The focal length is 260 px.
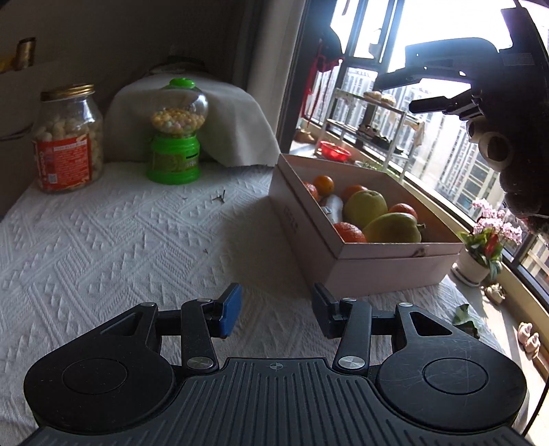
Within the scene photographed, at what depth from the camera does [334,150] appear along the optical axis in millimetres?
2488

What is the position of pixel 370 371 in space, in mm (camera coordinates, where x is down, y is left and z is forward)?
(40, -27, 60)

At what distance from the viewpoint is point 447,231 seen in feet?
0.945

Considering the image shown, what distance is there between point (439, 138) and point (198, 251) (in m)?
2.489

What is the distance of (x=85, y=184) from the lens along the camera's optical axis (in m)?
0.289

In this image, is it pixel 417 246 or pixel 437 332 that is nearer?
pixel 437 332

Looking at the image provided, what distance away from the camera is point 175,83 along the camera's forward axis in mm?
296

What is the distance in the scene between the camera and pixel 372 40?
86.27 inches

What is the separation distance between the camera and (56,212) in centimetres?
23.2

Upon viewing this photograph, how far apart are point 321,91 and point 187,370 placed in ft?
12.138

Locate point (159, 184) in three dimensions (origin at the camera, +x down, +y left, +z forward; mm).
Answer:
(-60, 166, 340)

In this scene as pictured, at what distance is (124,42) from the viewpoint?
2.522ft

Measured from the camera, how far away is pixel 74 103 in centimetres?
23.4

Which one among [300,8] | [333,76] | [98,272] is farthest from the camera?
[333,76]

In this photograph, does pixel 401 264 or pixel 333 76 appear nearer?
pixel 401 264

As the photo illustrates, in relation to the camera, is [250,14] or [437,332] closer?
[437,332]

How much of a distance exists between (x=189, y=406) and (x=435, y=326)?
8.2cm

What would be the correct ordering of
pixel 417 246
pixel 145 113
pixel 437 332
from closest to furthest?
pixel 437 332 < pixel 417 246 < pixel 145 113

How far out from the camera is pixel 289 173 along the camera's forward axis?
1.016 ft

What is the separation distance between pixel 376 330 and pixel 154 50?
127.9 centimetres

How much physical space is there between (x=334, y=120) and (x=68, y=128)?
9.681ft

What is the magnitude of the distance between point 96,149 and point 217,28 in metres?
1.025

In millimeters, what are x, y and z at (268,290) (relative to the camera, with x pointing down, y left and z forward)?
(58, 6, 228)
